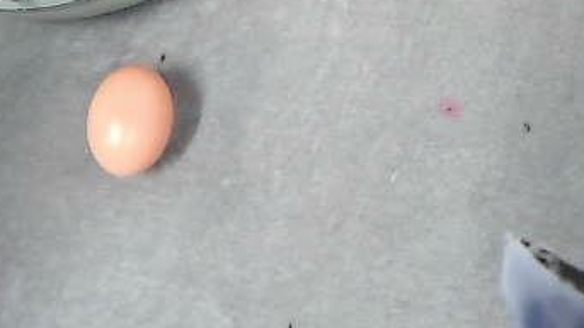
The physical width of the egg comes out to 4.4 cm.
